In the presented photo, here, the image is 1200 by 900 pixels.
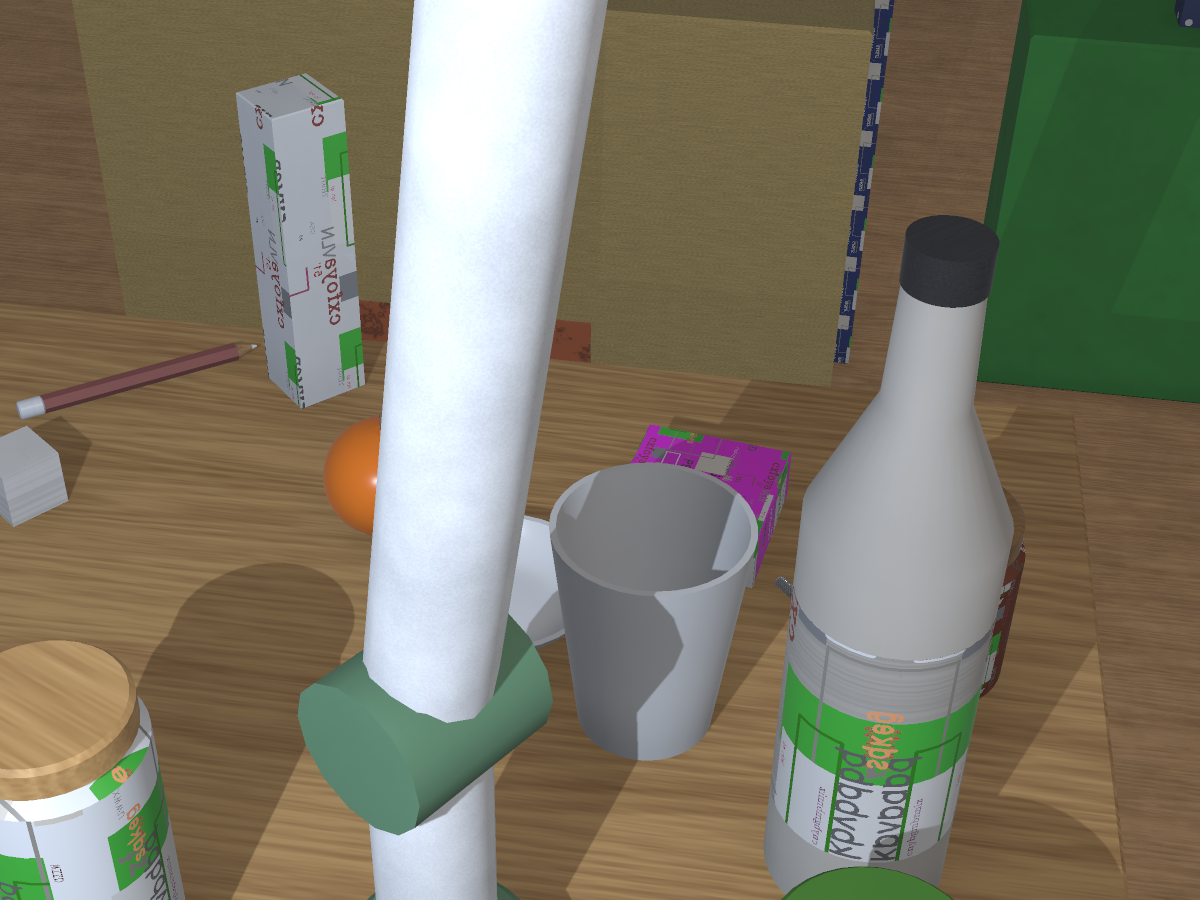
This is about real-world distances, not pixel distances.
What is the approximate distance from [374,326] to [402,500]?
5.510 ft

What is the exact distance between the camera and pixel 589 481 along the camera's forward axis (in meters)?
0.766

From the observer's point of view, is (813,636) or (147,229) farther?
(147,229)

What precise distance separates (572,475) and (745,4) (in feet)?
3.516

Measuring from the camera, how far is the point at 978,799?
76.8 cm

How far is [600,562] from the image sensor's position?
79.0cm

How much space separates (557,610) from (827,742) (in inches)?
8.85

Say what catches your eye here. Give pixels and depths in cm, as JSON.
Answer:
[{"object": "cup", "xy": [650, 637], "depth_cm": 72.3}, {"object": "block", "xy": [28, 476], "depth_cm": 89.6}]

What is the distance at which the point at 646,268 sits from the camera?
2043mm

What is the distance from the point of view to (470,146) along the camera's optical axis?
407 millimetres

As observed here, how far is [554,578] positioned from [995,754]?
0.754ft

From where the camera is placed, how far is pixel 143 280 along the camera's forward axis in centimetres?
216.2

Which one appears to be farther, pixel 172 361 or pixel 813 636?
pixel 172 361

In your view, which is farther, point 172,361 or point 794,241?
point 794,241

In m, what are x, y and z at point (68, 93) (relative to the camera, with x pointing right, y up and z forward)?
(-0.950, 0.638, 3.116)

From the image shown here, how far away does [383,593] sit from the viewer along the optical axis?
52.5cm

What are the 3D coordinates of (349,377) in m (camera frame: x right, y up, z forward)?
(-0.144, 0.042, 1.001)

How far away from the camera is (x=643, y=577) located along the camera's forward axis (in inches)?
31.62
